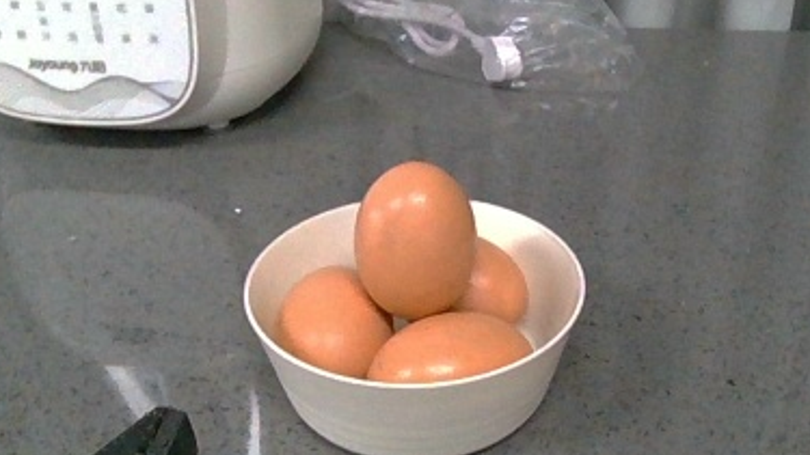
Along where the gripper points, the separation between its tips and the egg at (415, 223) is 171 mm.
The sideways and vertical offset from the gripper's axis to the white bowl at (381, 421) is 32 mm left and 115 mm down.
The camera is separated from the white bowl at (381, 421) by 270 mm.
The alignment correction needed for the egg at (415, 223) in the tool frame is 22 mm left and 67 mm down.
